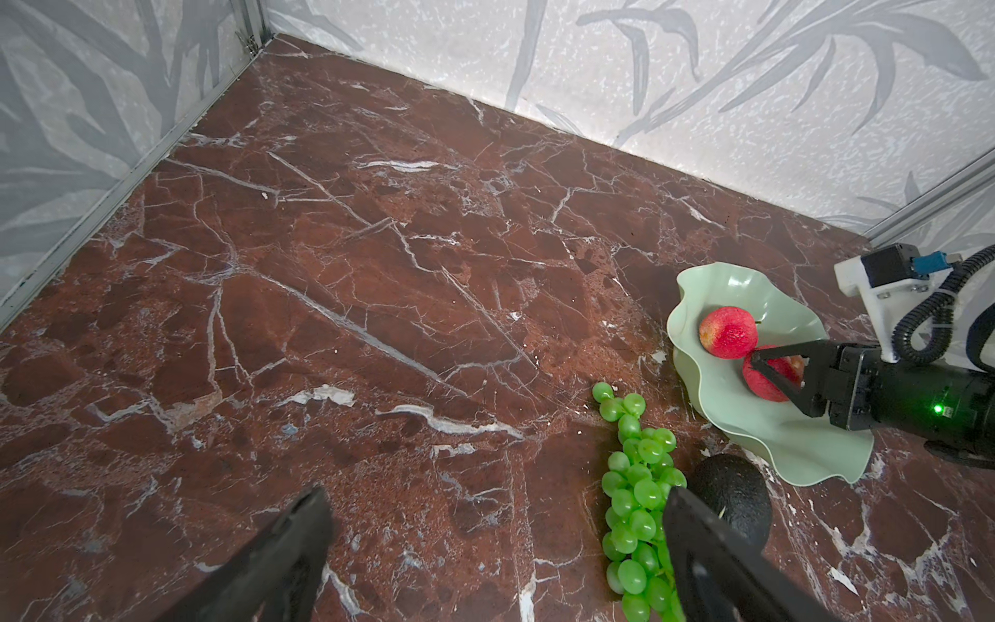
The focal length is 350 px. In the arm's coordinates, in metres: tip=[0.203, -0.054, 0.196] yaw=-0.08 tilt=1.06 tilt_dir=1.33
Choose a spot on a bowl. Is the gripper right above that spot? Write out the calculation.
Bowl: at (813, 452)
Spot straight below the gripper: (414, 537)
Gap right in the picture: about 0.373 m
Gap up in the picture: about 0.066 m
Picture right, in the arm's axes = (cos(yaw), sin(yaw)) = (cos(-0.08), sin(-0.08)) = (0.997, -0.080)
Picture up, in the arm's axes = (-sin(yaw), cos(yaw)) = (0.080, 0.997)
Move = gap right * picture right + gap up * picture up = 0.373 * (0.997, -0.080) + 0.066 * (0.080, 0.997) = (0.377, 0.036) m
Goal = tip + move = (0.203, -0.054) + (0.377, 0.036) = (0.580, -0.018) m
Distance to move = sqrt(0.377^2 + 0.036^2) = 0.379 m
Lined up (within 0.02 m)? 0.379 >= 0.02, so no
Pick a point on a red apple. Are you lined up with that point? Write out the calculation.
Red apple: at (727, 331)
Spot straight below the gripper: (414, 537)
Gap right in the picture: about 0.309 m
Gap up in the picture: about 0.178 m
Picture right, in the arm's axes = (cos(yaw), sin(yaw)) = (cos(-0.08), sin(-0.08)) = (0.997, -0.080)
Picture up, in the arm's axes = (-sin(yaw), cos(yaw)) = (0.080, 0.997)
Move = gap right * picture right + gap up * picture up = 0.309 * (0.997, -0.080) + 0.178 * (0.080, 0.997) = (0.322, 0.153) m
Goal = tip + move = (0.203, -0.054) + (0.322, 0.153) = (0.525, 0.099) m
Distance to move = sqrt(0.322^2 + 0.153^2) = 0.357 m
Lined up (within 0.02 m)? 0.357 >= 0.02, so no
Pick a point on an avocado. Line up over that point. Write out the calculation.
Avocado: at (727, 482)
Spot straight below the gripper: (414, 537)
Gap right in the picture: about 0.241 m
Gap up in the picture: about 0.034 m
Picture right, in the arm's axes = (cos(yaw), sin(yaw)) = (cos(-0.08), sin(-0.08)) = (0.997, -0.080)
Picture up, in the arm's axes = (-sin(yaw), cos(yaw)) = (0.080, 0.997)
Move = gap right * picture right + gap up * picture up = 0.241 * (0.997, -0.080) + 0.034 * (0.080, 0.997) = (0.243, 0.015) m
Goal = tip + move = (0.203, -0.054) + (0.243, 0.015) = (0.446, -0.039) m
Distance to move = sqrt(0.243^2 + 0.015^2) = 0.243 m
Lined up before the move (within 0.02 m)? 0.243 >= 0.02, so no
